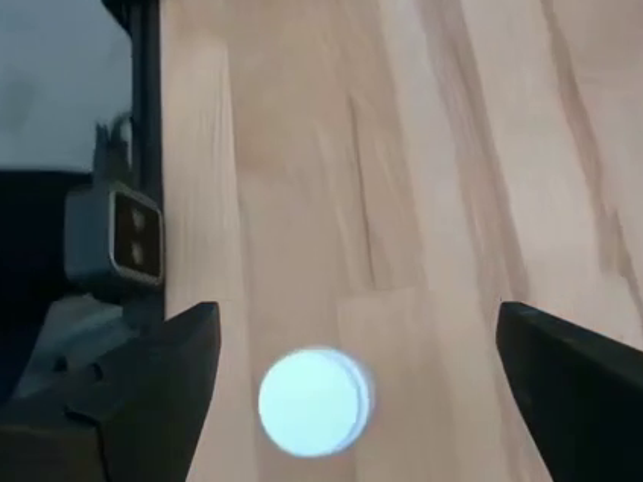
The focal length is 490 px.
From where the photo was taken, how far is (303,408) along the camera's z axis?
0.169 m

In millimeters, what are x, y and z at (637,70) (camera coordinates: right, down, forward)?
(162, -87, 252)

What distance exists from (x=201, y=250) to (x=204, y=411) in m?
0.178

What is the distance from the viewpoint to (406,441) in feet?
0.743

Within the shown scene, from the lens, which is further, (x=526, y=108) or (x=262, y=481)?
(x=526, y=108)

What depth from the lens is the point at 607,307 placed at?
0.746 feet

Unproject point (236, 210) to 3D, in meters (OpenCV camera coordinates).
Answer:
(-0.047, -0.017, 0.268)

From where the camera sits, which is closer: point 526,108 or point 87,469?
point 87,469

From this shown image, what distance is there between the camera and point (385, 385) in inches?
9.21

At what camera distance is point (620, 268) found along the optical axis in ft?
0.756

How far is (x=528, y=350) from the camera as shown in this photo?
0.307ft

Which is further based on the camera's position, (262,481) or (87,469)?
(262,481)

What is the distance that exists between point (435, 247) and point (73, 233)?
0.171m

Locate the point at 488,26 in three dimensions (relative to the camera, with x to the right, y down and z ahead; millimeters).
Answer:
(92, -119, 271)

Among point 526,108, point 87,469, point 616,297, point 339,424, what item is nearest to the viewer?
point 87,469

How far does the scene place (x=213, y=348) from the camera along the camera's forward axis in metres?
0.100

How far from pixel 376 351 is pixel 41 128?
136.9 cm

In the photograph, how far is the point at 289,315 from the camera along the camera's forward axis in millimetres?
249

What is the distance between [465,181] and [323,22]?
0.422 feet

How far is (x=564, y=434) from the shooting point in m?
0.083

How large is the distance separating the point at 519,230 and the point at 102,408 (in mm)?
222

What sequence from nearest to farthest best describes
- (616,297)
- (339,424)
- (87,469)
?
(87,469)
(339,424)
(616,297)

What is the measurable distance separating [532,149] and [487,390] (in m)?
0.121
